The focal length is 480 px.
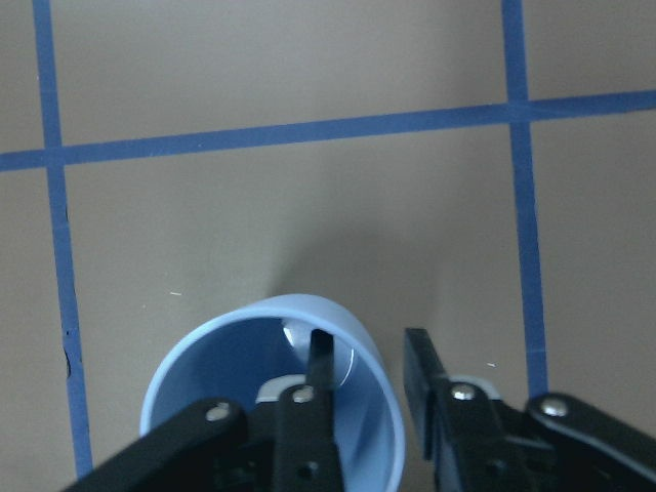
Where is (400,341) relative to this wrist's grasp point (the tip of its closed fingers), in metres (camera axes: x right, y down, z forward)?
(0.021, 0.010, 0.083)

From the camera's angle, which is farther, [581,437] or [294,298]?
[294,298]

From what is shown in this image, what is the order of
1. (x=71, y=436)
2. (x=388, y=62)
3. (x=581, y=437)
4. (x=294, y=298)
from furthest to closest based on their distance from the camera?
(x=71, y=436) > (x=388, y=62) > (x=294, y=298) > (x=581, y=437)

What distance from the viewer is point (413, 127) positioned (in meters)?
0.237

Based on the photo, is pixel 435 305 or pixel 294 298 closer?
pixel 294 298

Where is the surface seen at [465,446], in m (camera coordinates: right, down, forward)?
(0.024, 0.037, 0.088)

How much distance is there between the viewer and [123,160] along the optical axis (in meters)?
0.250

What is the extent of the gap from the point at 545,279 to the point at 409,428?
0.332ft

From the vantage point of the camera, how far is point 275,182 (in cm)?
24.4

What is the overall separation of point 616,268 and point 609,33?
0.370 feet

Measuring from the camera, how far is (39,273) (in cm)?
25.5

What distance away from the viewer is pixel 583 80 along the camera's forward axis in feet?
0.755

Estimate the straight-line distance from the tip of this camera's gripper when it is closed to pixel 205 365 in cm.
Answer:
6.1

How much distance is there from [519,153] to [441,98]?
0.046 meters

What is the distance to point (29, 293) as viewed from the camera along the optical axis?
0.256 m

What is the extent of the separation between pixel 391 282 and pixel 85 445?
0.186 m

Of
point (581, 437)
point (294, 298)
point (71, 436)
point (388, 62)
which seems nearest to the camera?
point (581, 437)

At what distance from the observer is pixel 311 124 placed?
0.241 m

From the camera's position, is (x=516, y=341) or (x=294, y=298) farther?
(x=516, y=341)

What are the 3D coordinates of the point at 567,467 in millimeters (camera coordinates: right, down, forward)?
(47, 45, 97)

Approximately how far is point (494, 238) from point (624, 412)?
107 millimetres

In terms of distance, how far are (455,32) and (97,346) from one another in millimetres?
244

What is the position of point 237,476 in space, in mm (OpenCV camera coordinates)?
(-21, 50, 103)

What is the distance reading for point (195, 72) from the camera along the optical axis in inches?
9.64

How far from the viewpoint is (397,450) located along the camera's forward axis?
0.476 ft

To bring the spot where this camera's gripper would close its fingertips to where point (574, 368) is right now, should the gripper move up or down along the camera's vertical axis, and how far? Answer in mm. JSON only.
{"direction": "down", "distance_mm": 22}

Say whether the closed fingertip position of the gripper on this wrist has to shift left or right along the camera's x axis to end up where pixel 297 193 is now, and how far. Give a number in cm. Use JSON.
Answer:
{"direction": "left", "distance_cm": 3.1}
